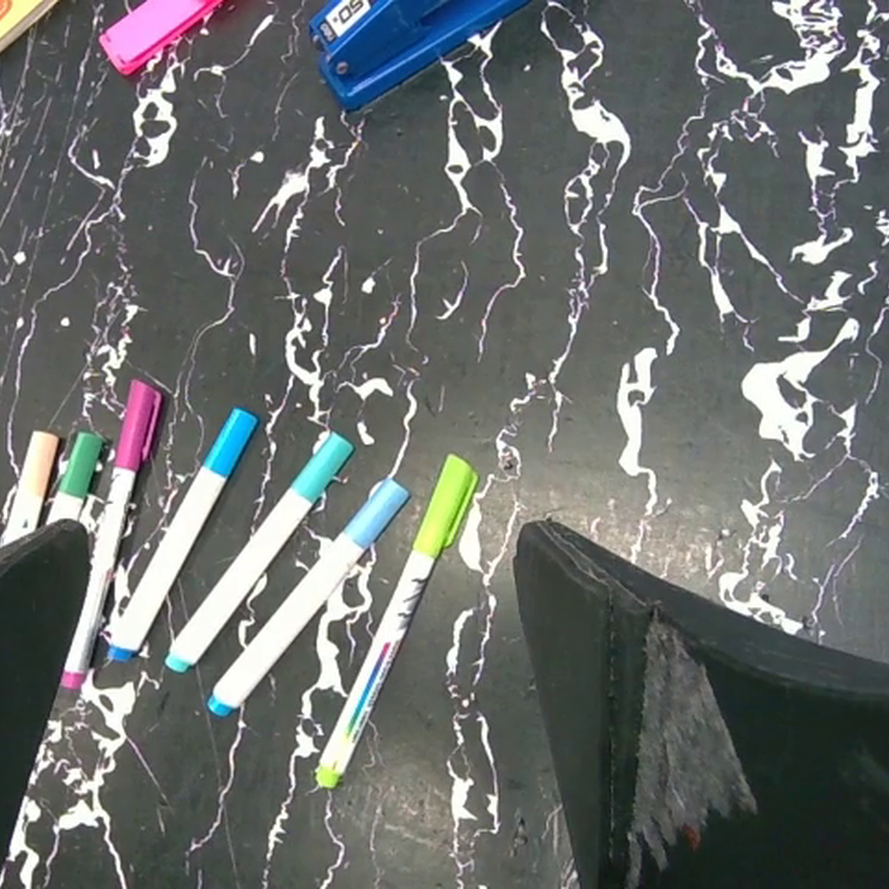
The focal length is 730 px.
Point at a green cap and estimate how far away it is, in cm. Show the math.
Position in the image: (445, 506)
Endpoints: (429, 557), (464, 461)
Apparent size = sqrt((464 - 429)**2 + (557 - 461)**2) = 102 px
Physical size ~ 4.1 cm
Distance from the camera = focal length * physical size / apparent size = 730 * 4.1 / 102 = 29.3 cm
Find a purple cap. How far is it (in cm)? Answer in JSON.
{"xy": [139, 423], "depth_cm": 33.4}
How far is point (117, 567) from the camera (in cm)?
33.3
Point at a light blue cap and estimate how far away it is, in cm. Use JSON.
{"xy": [378, 512], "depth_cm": 30.1}
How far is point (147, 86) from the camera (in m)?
0.377
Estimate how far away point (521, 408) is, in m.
0.302
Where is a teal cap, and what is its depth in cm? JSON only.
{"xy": [323, 467], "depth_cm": 31.0}
